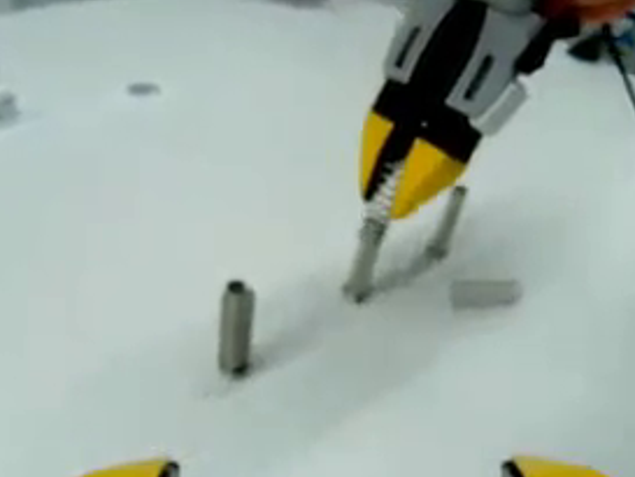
Need to know how much deeper the spot at (526, 129) is than the spot at (33, 303). Measure in centimeters.
37.5
What's the camera depth reading for the spot at (50, 394), in centimeters?
21.4
What's the distance between the spot at (33, 303) and the spot at (5, 189), in centimeters?
13.8
How much distance separates the camera from the spot at (124, 292), in centimeters?
28.0
